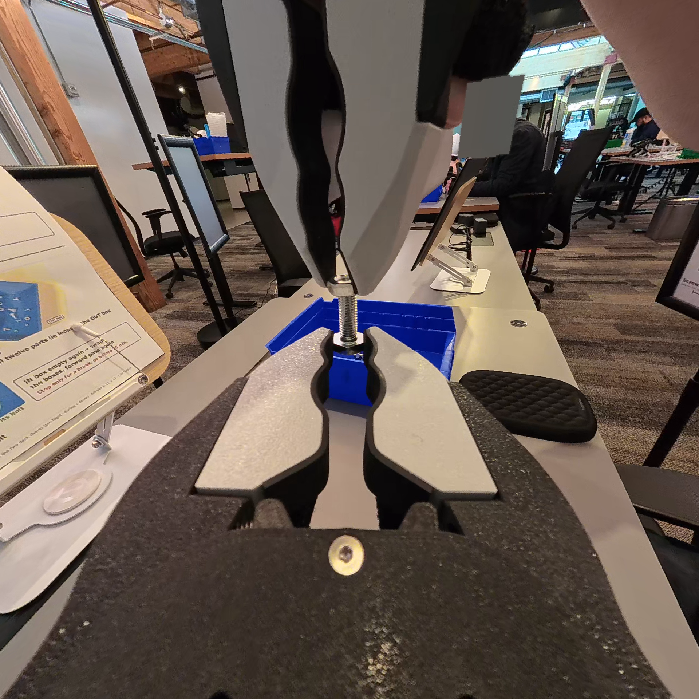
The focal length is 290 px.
How far is the nut at column 348, row 341 from me, looking through this camera? Report lengths in centimeters.
The camera sees the nut at column 348, row 341 at a depth of 13.0 centimeters.

How far is the point at column 164, row 438 from me, looking through this camera? Report lengths in centimeters.
The camera sees the point at column 164, row 438 at a depth of 46.8 centimeters.

How far is the upright bolt at column 347, row 316 from me, looking through this camera? Report lengths in centimeters.
The camera sees the upright bolt at column 347, row 316 at a depth of 12.4 centimeters.

How far is the point at column 672, row 39 from me, looking through this camera? Report lengths in centimeters.
The camera sees the point at column 672, row 39 at a depth of 13.6 centimeters.

How far is the blue bin at column 408, row 325 from me, looking through this camera? Report lengths in centimeters.
The camera sees the blue bin at column 408, row 325 at a depth of 59.8 centimeters.

How far is the point at column 394, row 150 from me, looking through this camera? Report lengths in centimeters.
The camera sees the point at column 394, row 150 at a depth of 7.8 centimeters.

